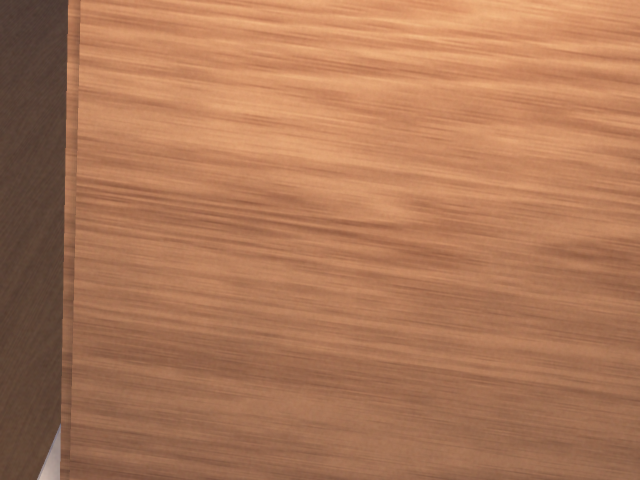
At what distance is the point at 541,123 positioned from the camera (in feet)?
1.973

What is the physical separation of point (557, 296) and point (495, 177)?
89 millimetres

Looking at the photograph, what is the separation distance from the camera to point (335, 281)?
25.98 inches

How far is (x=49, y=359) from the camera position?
2.009m

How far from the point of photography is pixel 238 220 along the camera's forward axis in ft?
2.111

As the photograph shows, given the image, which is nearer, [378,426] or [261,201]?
[261,201]

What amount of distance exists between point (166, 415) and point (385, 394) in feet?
0.475

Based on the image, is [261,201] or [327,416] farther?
[327,416]

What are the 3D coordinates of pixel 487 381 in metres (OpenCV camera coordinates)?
(0.105, 0.089, 0.689)

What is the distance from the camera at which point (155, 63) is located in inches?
23.57

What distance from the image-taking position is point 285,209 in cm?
63.8

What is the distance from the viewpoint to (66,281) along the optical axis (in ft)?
2.220

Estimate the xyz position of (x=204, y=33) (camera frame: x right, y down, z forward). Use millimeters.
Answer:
(-62, -111, 588)

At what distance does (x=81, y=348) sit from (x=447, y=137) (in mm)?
270

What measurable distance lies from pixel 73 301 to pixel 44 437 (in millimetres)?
1219

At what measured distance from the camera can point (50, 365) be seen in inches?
78.51

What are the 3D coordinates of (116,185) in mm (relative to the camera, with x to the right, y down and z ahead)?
(-118, -32, 637)

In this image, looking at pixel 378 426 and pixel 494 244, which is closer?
pixel 494 244

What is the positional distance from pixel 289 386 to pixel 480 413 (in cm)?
12.4

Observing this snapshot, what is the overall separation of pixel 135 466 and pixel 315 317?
0.577ft

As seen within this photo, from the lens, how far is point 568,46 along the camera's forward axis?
57.9cm
